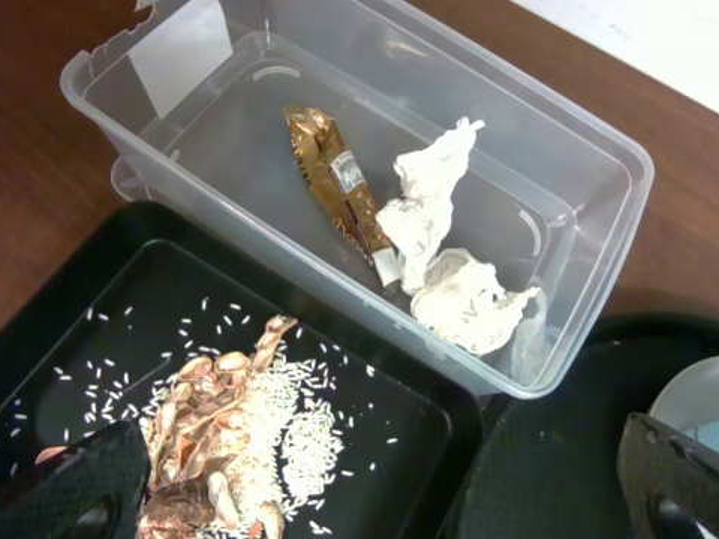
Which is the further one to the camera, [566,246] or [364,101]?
[364,101]

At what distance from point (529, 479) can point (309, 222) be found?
237mm

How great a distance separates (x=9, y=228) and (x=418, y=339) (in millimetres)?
297

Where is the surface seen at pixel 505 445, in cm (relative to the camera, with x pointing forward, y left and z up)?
(32.3, -9.9, -11.9)

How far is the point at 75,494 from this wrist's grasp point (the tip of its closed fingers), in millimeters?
51

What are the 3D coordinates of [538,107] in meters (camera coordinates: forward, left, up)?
(0.324, -0.122, 0.111)

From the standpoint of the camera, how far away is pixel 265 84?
0.412 m

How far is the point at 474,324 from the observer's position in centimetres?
33.3

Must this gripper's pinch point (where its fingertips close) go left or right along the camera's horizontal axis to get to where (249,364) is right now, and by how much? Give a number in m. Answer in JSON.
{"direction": "left", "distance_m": 0.076}

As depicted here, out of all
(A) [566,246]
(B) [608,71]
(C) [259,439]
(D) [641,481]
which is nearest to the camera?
(D) [641,481]

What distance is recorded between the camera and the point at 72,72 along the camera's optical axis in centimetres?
27.3

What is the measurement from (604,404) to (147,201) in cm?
34.6

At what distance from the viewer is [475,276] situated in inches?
13.07

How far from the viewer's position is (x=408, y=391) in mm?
330

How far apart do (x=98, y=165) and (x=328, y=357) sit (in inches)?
8.90

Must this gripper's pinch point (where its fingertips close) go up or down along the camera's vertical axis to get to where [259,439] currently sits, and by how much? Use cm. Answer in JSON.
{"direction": "down", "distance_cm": 7.3}

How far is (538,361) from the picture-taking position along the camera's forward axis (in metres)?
0.259

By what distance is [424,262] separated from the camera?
33.1cm

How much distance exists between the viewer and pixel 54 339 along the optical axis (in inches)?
12.49

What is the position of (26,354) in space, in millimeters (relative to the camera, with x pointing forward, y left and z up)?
(305, 202, -52)

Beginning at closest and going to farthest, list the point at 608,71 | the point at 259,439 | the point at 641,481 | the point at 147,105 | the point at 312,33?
the point at 641,481
the point at 259,439
the point at 147,105
the point at 312,33
the point at 608,71

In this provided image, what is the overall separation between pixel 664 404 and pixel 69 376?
1.294 feet

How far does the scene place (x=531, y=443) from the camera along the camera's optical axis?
1.068 ft

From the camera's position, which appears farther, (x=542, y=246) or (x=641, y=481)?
(x=542, y=246)

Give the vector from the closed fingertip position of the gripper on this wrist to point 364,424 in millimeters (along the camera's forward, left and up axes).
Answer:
(225, 1, -68)

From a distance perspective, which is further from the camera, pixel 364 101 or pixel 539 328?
pixel 364 101

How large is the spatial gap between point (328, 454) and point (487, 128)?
0.264 meters
